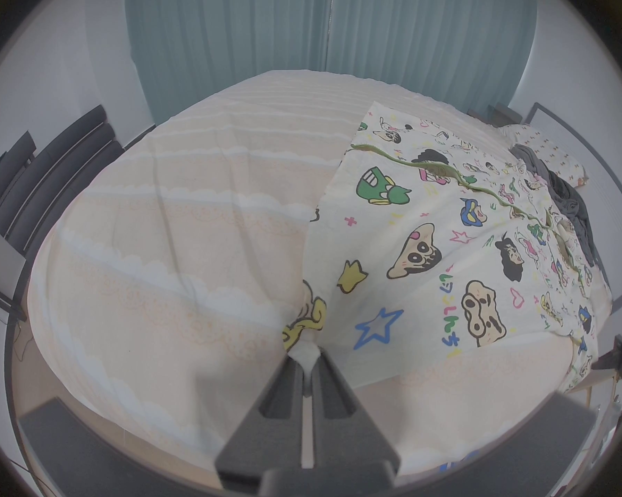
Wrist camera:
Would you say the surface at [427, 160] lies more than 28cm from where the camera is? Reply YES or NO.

NO

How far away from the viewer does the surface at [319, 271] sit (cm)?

approximately 10.4cm

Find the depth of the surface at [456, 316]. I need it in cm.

approximately 8.8cm

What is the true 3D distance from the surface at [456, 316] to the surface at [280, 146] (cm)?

approximately 22.8cm

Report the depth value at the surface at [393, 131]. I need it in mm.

approximately 242mm

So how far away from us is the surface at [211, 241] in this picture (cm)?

approximately 10.9cm

